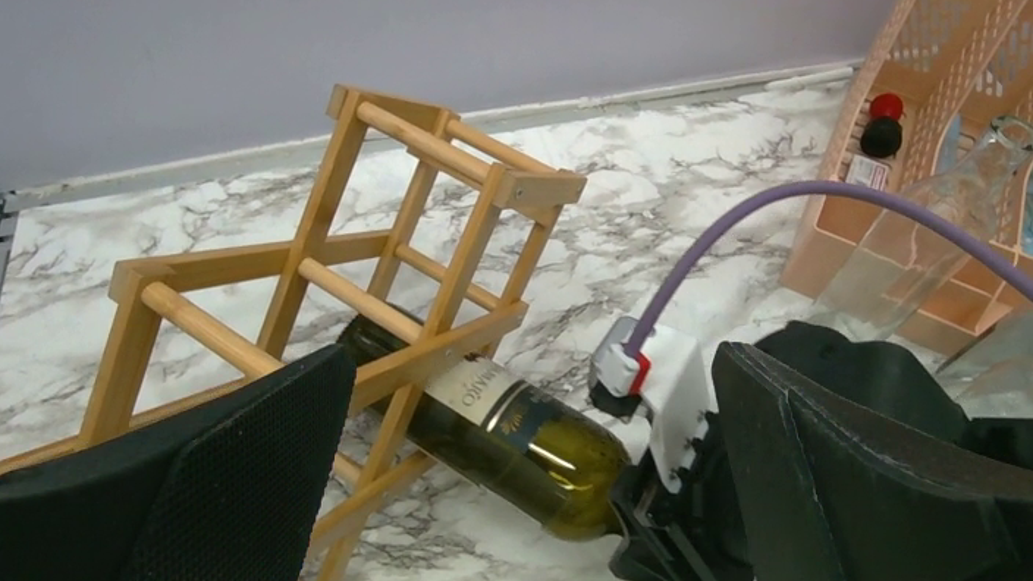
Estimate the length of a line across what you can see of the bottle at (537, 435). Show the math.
Real span ~ 6.5 cm
Endpoints: (499, 495), (559, 402)
Span in pixels = sqrt((559 - 499)**2 + (495 - 402)**2) = 111 px
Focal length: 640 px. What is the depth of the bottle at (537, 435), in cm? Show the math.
Distance = focal length * real span / span in pixels = 640 * 6.5 / 111 = 37.5 cm
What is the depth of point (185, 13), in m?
0.536
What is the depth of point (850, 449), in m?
0.084
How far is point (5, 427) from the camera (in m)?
0.489
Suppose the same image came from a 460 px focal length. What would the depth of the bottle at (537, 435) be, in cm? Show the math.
Distance = focal length * real span / span in pixels = 460 * 6.5 / 111 = 26.9 cm
